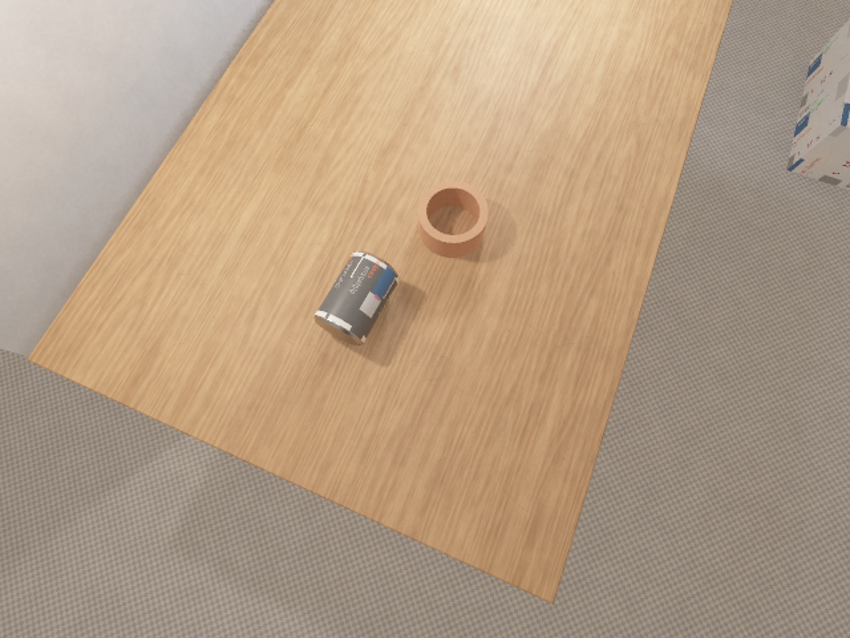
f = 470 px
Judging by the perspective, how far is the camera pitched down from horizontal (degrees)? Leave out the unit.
72
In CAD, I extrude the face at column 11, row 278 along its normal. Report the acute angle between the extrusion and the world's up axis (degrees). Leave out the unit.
90
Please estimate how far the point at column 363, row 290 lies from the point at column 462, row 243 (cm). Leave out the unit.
16
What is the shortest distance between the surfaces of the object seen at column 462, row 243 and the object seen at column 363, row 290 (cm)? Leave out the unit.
7
